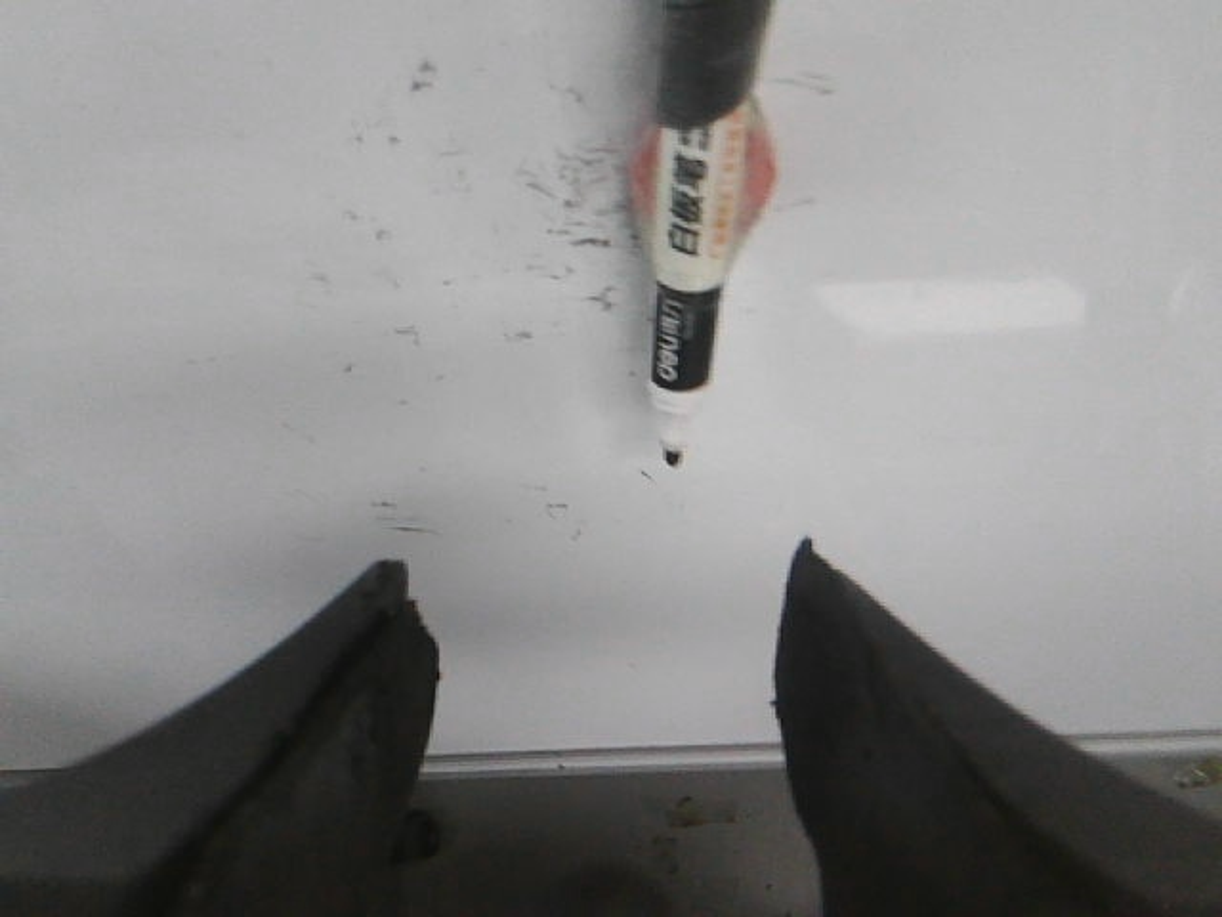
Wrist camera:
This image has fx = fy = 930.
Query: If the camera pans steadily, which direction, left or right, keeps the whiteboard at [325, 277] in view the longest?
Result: left
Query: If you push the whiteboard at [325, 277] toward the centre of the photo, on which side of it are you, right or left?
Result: left
